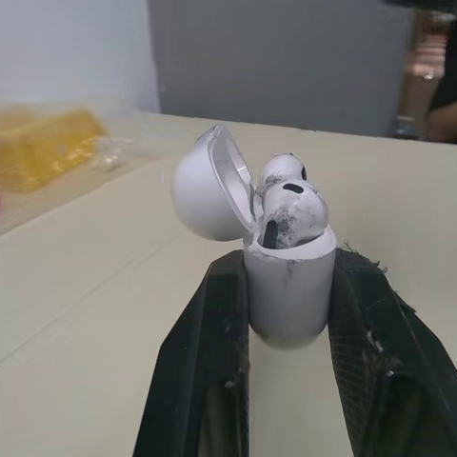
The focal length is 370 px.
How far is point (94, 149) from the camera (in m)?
0.51
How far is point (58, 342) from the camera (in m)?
0.23
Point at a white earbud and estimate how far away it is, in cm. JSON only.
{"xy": [294, 221], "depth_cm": 7.6}
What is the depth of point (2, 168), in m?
0.41
